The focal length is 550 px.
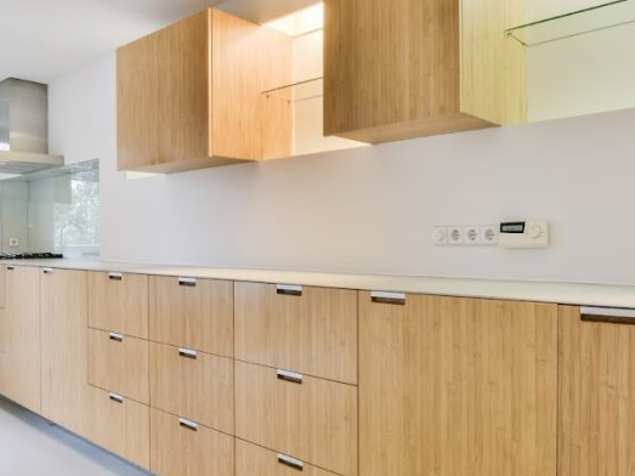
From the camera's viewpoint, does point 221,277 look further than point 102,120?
No

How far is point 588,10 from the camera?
1.77 m

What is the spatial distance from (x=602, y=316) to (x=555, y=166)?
0.77 m

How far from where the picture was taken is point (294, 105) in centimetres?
300

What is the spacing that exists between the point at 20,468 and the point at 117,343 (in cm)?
82

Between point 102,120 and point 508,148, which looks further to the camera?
point 102,120

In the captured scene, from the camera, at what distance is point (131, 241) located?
407cm

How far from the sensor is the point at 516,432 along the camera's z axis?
4.54 ft

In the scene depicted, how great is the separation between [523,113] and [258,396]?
1.49 metres

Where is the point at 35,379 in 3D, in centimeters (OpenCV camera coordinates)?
(-176, 91, 371)

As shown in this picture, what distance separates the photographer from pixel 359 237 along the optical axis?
8.22 ft

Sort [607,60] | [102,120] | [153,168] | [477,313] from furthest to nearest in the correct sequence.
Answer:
[102,120] > [153,168] > [607,60] > [477,313]

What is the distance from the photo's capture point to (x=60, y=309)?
3.47m

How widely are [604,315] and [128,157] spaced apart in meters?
2.89

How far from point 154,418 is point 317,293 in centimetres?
129

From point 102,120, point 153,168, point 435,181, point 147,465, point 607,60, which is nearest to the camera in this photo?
point 607,60

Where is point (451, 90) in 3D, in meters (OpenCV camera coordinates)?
(0.46, -0.50, 1.83)

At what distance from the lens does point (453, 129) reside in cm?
209

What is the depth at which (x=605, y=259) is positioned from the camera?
5.64 feet

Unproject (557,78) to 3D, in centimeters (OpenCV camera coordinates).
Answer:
(89, -59, 193)

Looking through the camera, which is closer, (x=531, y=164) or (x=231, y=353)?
(x=531, y=164)

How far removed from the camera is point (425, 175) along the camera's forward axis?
224 centimetres

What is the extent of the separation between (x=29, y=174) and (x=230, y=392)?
4.20 meters
